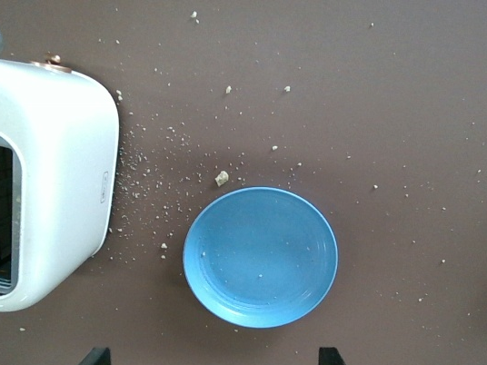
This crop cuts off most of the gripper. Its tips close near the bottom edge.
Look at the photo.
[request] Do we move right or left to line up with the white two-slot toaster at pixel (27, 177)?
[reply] left
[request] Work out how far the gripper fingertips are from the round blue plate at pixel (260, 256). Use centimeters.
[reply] approximately 30.6 centimeters
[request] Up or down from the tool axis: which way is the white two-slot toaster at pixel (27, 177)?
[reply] up
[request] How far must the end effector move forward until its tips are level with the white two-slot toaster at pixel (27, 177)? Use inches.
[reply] approximately 4.9 inches
